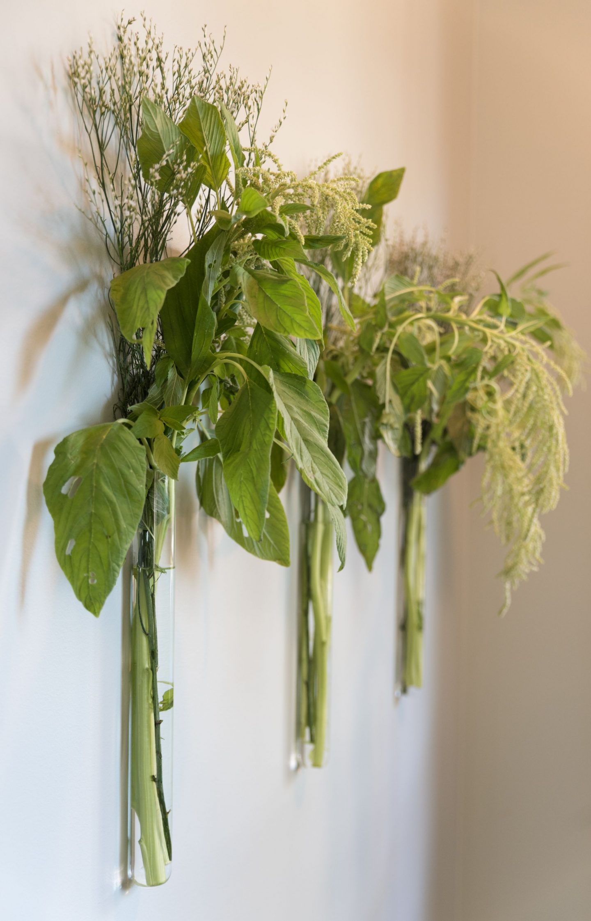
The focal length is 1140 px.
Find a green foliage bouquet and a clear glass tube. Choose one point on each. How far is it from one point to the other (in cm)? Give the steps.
Green foliage bouquet: pixel (192, 348), depth ~ 70.8 cm
Clear glass tube: pixel (151, 685), depth ~ 74.1 cm
Offset across the image ~ 21.8 cm
Depth offset = 74.1 - 70.8 = 3.3 cm
Straight-line distance = sqrt(offset across the image**2 + depth offset**2) = sqrt(21.8**2 + 3.3**2) = 22.0 cm
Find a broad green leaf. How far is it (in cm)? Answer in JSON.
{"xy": [95, 506], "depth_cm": 65.2}
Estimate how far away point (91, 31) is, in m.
0.719
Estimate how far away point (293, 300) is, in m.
0.665
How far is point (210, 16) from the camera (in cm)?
83.0
